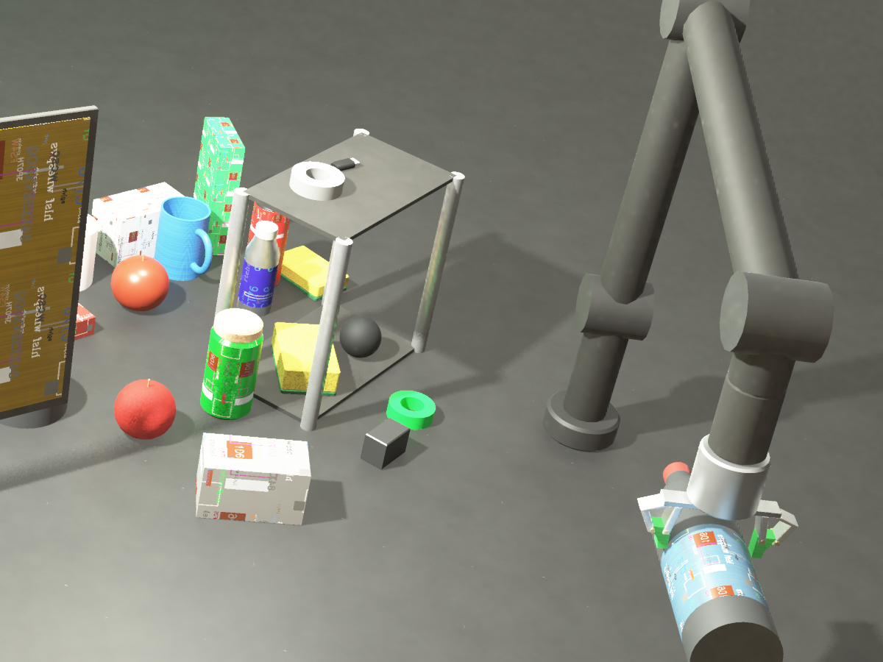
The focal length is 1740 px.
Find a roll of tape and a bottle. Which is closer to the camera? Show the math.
Roll of tape: at (413, 403), depth ≈ 229.0 cm
Bottle: at (714, 586), depth ≈ 164.6 cm
Comparison: 164.6 < 229.0
Answer: bottle
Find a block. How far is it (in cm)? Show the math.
Location: (385, 443)
Opposite edges: (363, 459), (407, 426)
Span in pixels = √((407 − 363)² + (459 − 426)²) = 55 px
Actual span ≈ 6.8 cm
Distance from the camera = focal length × actual span ÷ span in pixels = 1740 × 6.8 ÷ 55 = 215.1 cm
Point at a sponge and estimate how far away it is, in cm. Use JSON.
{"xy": [299, 358], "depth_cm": 226.1}
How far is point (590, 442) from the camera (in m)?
2.281
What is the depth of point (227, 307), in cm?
220.4
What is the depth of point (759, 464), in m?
1.676
